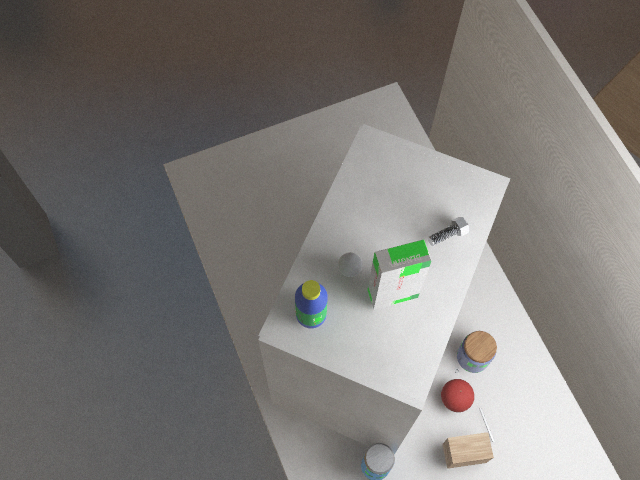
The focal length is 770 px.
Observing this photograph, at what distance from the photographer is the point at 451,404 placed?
5.786ft

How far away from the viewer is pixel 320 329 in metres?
1.357

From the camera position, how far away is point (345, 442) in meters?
1.781

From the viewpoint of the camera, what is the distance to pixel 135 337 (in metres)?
2.857

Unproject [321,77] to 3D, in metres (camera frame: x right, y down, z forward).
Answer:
(0.007, -0.705, 3.343)

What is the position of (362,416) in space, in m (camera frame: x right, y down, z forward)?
(0.084, 0.351, 1.532)

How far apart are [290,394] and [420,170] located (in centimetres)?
54.9

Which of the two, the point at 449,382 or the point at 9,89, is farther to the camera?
the point at 9,89

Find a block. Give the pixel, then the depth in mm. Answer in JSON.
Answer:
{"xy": [467, 450], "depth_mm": 1697}

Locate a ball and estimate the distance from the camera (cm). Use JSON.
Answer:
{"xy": [350, 264], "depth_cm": 136.2}

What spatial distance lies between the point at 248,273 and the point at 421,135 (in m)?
0.617

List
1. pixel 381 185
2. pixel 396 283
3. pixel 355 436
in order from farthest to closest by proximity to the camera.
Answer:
pixel 355 436 → pixel 381 185 → pixel 396 283

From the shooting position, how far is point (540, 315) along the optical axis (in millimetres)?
2278

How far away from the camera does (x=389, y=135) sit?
152.1cm

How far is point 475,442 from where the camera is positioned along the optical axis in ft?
5.593

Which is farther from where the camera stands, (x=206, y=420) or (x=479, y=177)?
(x=206, y=420)

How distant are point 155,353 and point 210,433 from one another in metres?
0.363

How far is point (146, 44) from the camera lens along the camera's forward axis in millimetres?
3407

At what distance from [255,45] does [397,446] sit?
88.15 inches
